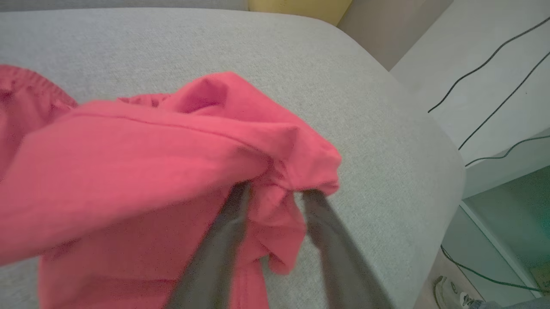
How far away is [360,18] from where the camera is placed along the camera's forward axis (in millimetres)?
670

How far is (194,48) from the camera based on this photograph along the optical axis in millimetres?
261

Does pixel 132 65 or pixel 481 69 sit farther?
pixel 481 69

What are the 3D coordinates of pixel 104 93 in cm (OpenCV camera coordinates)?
(-14.8, -6.1, 17.8)

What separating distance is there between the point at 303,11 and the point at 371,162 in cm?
50.3

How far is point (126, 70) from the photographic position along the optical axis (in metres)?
0.20

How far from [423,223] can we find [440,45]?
2.563 ft

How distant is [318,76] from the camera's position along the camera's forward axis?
1.122 feet

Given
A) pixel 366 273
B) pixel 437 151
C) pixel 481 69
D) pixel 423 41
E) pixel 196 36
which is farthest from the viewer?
pixel 423 41

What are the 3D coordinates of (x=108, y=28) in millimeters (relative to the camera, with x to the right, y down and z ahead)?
(-192, -158, 233)

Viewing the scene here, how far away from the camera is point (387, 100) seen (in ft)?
1.33

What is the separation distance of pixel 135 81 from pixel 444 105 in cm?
94.4

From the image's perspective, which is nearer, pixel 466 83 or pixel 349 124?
pixel 349 124

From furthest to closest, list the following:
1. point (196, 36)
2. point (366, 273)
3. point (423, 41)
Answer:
1. point (423, 41)
2. point (196, 36)
3. point (366, 273)

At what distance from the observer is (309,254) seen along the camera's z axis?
0.18m

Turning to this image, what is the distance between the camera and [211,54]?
10.52 inches

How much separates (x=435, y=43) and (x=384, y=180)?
30.86 inches

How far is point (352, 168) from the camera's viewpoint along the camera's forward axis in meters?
0.26

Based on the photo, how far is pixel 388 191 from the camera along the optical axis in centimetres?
27.3

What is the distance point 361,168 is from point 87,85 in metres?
0.30

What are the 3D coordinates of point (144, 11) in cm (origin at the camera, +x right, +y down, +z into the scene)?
(-17.8, -20.9, 27.7)

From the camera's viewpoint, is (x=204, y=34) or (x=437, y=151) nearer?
(x=204, y=34)

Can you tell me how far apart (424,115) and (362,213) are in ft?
1.18
